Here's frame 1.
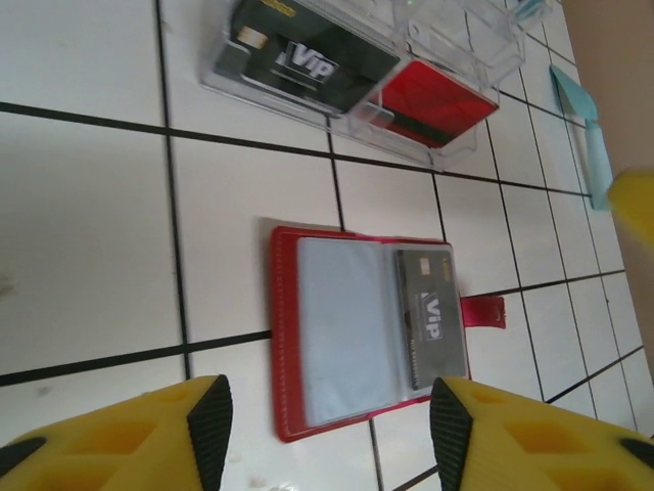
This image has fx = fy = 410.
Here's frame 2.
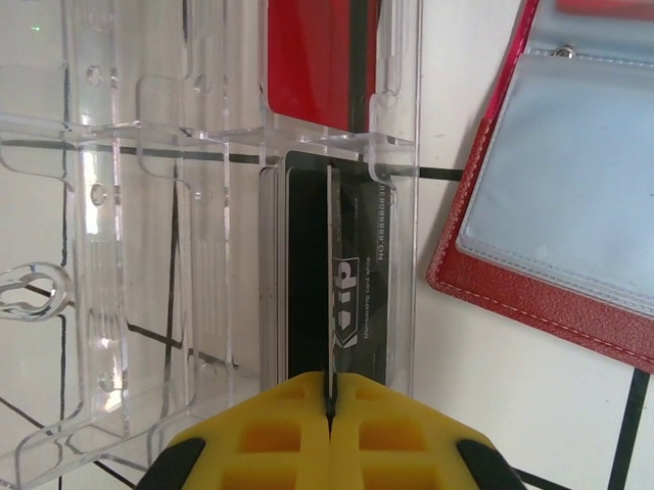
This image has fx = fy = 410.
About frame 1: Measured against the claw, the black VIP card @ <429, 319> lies right.
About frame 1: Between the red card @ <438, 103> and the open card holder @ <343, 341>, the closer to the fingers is the open card holder.
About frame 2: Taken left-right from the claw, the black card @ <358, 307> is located 0.9 centimetres to the right.
